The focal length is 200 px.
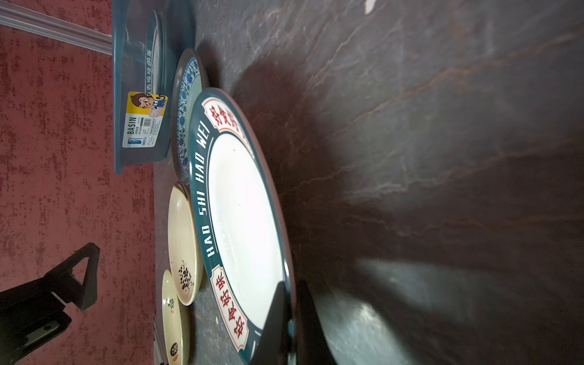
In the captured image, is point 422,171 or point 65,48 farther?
point 65,48

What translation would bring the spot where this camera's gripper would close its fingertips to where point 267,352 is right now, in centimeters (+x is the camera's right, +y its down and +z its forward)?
(-0.5, -0.2, -3.4)

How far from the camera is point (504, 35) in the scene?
0.058 meters

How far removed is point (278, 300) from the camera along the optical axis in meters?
0.081

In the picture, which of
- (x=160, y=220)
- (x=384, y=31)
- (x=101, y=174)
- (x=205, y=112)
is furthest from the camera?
(x=101, y=174)

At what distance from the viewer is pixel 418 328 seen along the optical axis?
0.075m

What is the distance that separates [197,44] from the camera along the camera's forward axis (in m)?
0.268

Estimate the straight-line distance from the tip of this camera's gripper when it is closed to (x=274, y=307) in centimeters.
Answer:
1.8

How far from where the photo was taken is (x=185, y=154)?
295mm

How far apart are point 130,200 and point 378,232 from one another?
2.338ft

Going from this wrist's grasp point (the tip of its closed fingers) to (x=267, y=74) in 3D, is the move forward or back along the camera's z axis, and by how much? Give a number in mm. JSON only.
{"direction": "forward", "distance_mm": 53}

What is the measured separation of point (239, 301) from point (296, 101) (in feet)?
0.496

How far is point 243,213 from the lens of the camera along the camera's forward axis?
157mm

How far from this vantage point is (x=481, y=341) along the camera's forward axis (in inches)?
2.47

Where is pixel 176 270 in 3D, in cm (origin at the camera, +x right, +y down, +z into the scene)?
(-17.3, 13.5, 31.7)

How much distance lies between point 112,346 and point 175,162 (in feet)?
2.000

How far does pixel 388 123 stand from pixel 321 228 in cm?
5.8

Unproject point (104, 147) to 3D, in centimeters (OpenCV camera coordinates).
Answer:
(-50.8, -7.8, 56.4)

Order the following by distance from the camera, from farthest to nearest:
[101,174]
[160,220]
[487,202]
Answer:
[101,174] > [160,220] > [487,202]

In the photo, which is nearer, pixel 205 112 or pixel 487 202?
pixel 487 202

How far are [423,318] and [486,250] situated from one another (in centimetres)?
3.2

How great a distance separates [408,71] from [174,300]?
1.541ft

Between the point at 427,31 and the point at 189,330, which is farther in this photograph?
the point at 189,330

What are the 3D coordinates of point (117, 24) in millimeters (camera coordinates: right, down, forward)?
(-174, -146, 207)

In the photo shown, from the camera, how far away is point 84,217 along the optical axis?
531mm

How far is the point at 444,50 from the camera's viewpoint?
69 millimetres

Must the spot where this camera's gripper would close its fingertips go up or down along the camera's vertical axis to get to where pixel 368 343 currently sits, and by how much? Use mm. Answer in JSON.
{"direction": "down", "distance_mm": 19}
